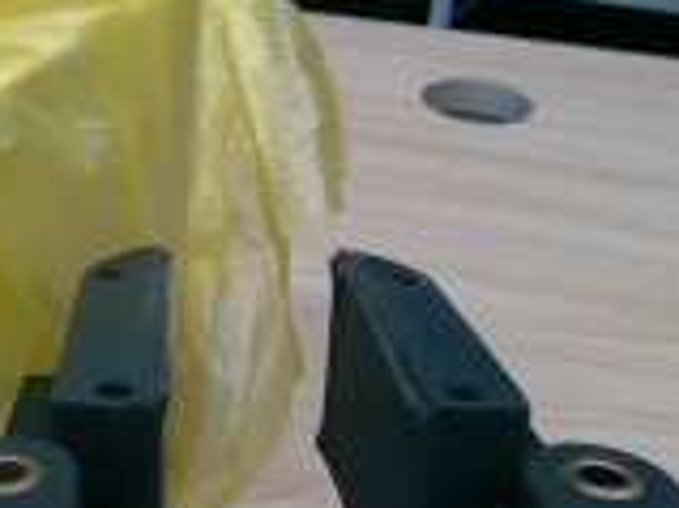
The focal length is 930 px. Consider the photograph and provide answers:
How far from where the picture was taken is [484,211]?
0.361 m

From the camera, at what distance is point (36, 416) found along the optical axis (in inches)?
3.04

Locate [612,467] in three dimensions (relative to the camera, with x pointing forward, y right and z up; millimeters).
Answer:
(74, 20, -16)

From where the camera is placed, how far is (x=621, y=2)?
1.789m

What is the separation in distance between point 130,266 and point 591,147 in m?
0.346

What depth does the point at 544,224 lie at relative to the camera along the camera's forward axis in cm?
35.8

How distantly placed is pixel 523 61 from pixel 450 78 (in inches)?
1.83

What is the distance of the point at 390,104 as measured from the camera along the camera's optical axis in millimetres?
432

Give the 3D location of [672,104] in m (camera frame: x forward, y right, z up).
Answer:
(0.458, 0.148, 0.068)

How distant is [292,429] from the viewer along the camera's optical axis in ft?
0.832

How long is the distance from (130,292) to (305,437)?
0.168m

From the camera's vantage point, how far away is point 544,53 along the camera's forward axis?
1.640ft

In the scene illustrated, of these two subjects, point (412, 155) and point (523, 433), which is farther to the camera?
point (412, 155)

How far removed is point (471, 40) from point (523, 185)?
15.2 centimetres

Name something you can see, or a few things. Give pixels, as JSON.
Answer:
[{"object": "bag", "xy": [237, 160]}]

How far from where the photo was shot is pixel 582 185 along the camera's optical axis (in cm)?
38.6

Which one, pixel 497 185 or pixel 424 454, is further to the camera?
pixel 497 185

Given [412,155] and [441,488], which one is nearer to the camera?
[441,488]
